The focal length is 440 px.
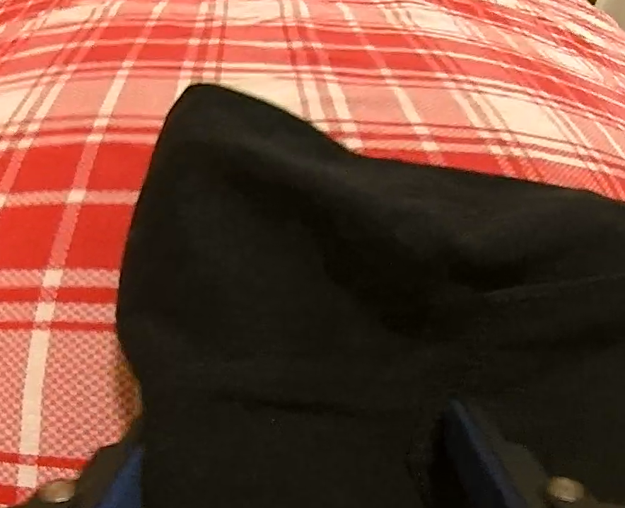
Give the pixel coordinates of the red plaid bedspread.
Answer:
(112, 91)

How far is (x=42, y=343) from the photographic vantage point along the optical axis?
0.120 meters

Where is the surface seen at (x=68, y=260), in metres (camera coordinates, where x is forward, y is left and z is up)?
(0.141, 0.089, -0.001)

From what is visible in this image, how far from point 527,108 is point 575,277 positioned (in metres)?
0.183

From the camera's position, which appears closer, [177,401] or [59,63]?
[177,401]

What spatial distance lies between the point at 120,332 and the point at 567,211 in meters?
0.147

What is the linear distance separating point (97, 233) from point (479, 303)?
13.5 centimetres

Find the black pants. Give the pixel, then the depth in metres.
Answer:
[394, 318], 0.118 metres

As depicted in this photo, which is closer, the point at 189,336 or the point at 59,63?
the point at 189,336

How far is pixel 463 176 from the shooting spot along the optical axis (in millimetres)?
155

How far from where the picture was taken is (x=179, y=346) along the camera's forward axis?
11.1 cm

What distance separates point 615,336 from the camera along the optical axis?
4.49 inches

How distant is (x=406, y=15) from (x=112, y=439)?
0.388m

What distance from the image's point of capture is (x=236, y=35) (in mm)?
283

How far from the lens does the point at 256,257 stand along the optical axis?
11.8 cm

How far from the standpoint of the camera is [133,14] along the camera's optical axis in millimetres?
297

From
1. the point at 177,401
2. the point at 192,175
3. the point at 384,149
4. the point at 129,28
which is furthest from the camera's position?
the point at 129,28

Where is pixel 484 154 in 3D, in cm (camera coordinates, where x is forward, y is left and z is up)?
(21.1, -9.0, 5.3)

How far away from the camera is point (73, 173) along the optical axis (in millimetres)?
168
